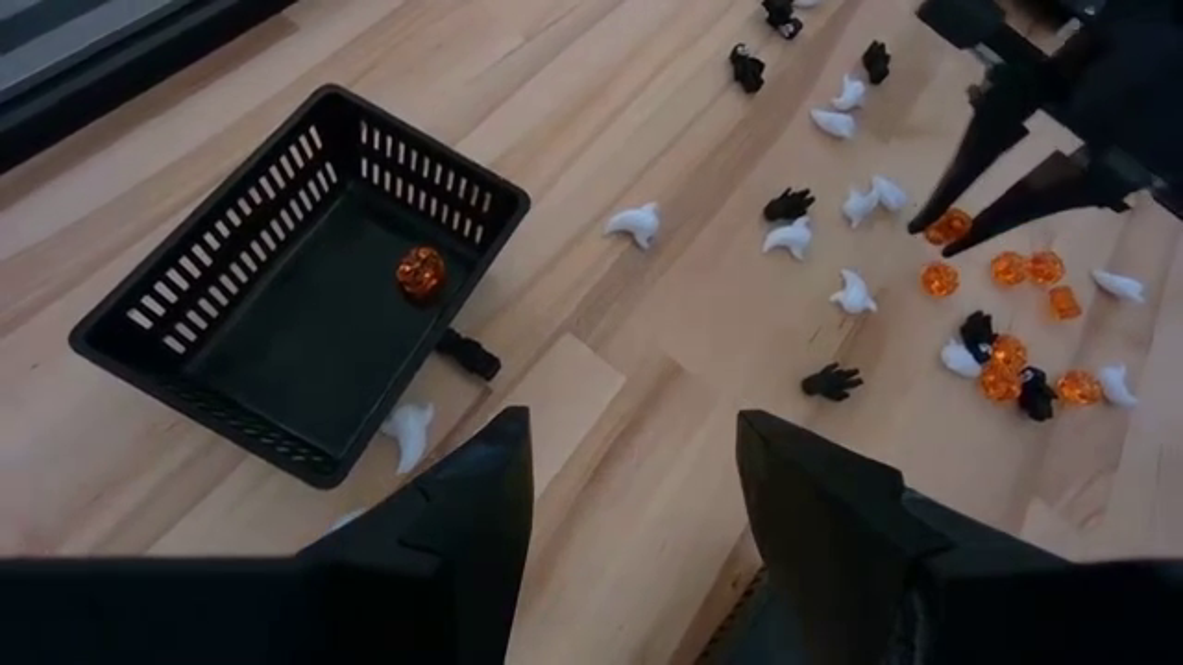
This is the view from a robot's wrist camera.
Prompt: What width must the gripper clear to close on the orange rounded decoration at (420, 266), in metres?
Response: 0.026 metres.

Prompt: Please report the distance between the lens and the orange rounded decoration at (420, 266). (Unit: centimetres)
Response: 30.6 centimetres.

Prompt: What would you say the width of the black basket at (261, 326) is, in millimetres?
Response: 110 millimetres.

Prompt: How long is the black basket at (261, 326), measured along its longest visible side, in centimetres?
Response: 15.8 centimetres.

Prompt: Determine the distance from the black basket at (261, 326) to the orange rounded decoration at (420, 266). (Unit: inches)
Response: 3.1 inches.

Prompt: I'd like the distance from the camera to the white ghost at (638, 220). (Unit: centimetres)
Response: 34.6 centimetres.

